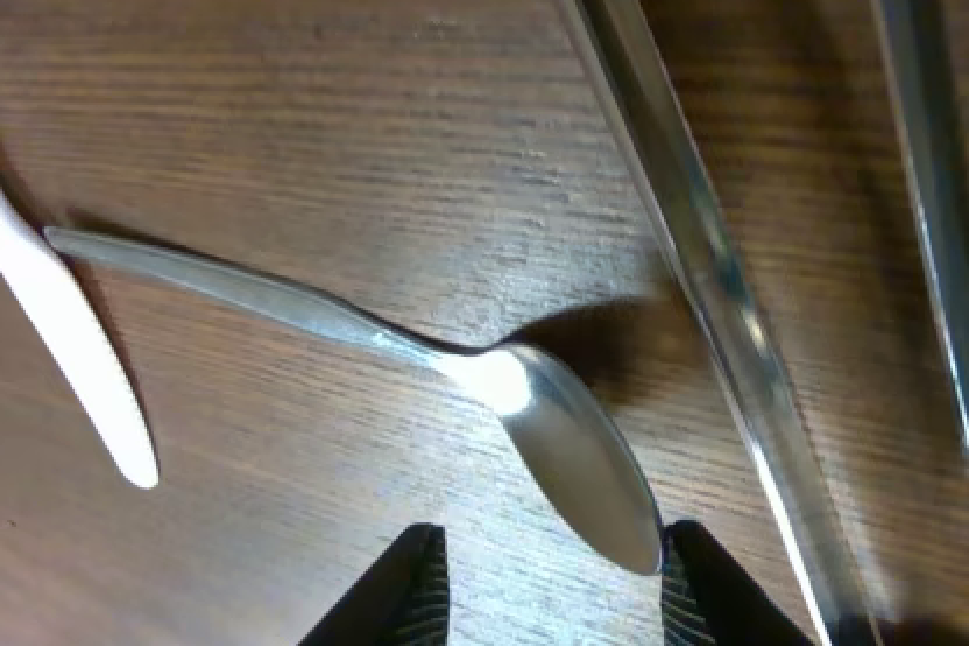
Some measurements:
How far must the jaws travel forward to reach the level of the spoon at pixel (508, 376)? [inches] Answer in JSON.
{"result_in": 1.2}
